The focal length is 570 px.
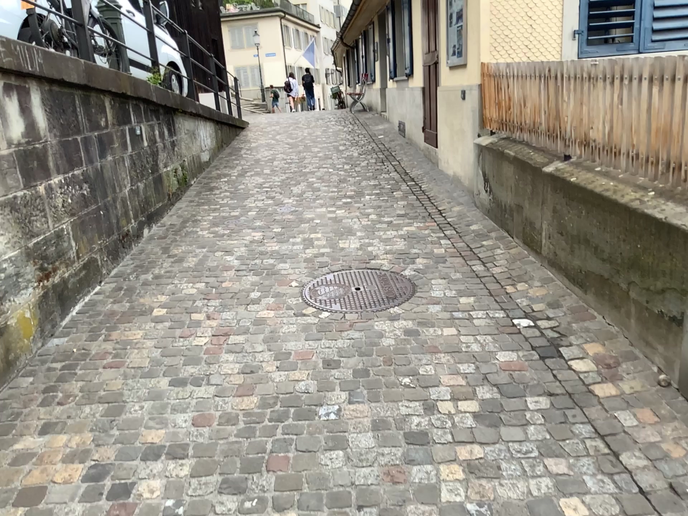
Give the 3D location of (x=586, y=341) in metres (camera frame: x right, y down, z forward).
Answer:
(1.26, 0.42, 2.90)

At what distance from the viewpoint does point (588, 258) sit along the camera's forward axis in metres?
3.15

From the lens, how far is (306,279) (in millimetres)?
3969

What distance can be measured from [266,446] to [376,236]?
277 centimetres

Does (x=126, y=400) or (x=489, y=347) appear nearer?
(x=126, y=400)

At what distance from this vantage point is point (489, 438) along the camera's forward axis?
2.23 metres

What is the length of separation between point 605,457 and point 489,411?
46 centimetres

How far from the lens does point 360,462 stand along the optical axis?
6.97 feet

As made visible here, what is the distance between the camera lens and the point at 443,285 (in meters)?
3.73

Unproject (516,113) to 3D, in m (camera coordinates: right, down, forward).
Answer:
(1.32, -1.08, 4.23)

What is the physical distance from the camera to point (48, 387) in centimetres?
276

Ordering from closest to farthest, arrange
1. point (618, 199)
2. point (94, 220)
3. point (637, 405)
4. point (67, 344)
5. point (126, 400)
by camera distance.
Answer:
point (637, 405) < point (126, 400) < point (618, 199) < point (67, 344) < point (94, 220)

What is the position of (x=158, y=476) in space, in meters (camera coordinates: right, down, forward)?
(-0.66, 0.80, 2.11)

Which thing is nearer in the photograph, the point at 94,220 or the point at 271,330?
the point at 271,330

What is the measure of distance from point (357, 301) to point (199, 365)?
1.11 meters

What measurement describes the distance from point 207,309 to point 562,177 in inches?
90.8

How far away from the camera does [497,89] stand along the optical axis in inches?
180

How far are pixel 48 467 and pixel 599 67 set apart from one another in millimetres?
3177

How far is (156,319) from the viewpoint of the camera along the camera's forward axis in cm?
345

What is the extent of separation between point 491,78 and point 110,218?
3165mm

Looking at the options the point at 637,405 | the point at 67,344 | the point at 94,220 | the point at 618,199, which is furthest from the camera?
the point at 94,220

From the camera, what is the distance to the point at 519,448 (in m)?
2.16

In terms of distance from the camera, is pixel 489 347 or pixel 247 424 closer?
pixel 247 424
